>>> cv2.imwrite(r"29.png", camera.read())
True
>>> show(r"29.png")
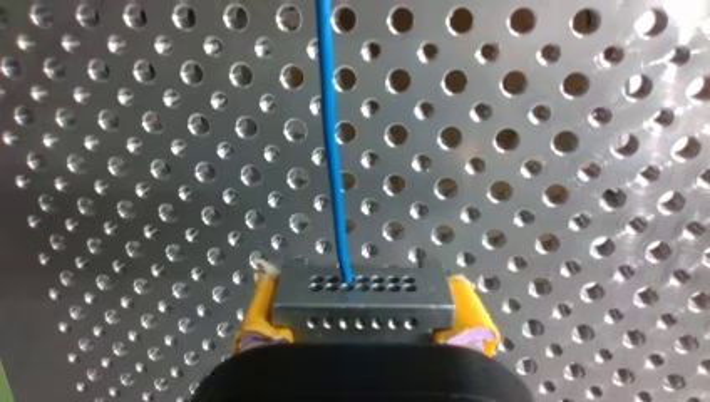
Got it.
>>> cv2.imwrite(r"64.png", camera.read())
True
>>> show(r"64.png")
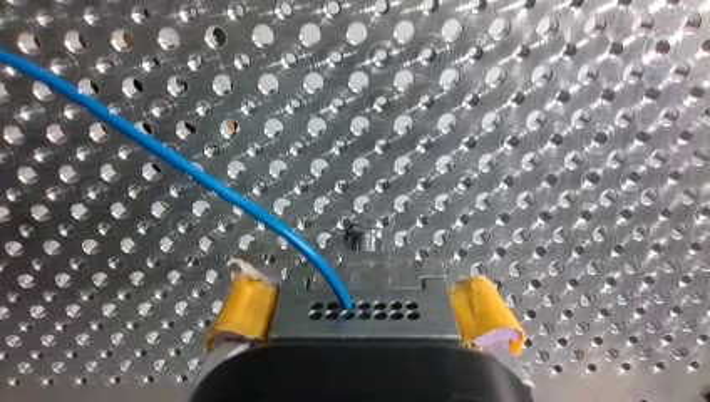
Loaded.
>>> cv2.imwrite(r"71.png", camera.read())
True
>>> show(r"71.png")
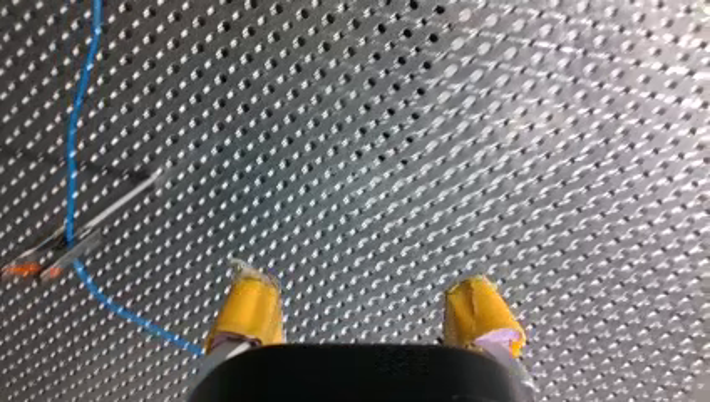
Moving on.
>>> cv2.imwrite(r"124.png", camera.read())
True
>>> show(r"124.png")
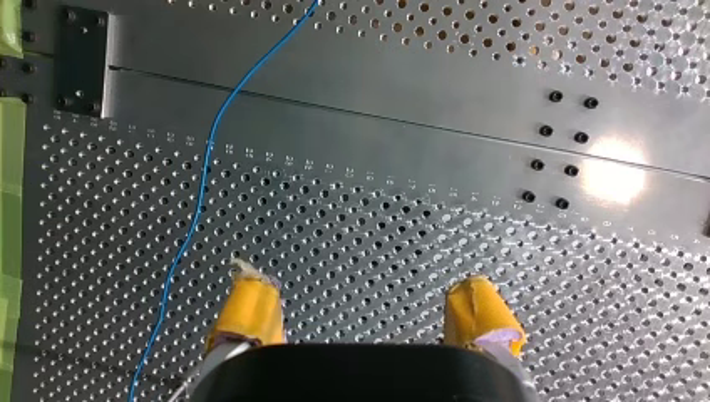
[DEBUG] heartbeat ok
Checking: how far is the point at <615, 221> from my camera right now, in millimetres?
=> 458
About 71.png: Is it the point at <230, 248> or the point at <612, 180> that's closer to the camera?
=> point at <612, 180>
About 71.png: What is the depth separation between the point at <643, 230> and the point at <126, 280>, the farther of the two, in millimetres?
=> 80
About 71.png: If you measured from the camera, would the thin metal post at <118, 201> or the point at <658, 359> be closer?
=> thin metal post at <118, 201>
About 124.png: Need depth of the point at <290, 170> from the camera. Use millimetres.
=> 487
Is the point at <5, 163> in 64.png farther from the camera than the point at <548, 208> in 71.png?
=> No
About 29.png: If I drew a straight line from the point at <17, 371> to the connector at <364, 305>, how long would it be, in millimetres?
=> 268
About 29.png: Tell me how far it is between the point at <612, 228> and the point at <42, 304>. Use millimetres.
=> 270
